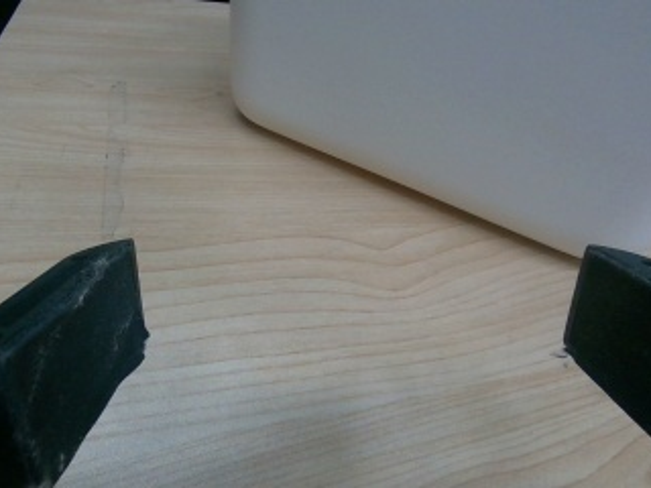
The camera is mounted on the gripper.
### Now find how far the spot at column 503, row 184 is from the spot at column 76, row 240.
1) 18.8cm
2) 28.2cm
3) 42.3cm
1

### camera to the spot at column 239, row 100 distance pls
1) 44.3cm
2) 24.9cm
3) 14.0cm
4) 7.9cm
2

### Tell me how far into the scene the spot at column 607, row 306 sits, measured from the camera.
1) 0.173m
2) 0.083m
2

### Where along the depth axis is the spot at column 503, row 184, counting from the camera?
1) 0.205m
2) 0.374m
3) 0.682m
1

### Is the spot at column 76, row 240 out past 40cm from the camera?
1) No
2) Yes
1

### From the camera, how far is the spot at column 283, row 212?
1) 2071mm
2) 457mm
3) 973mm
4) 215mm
4

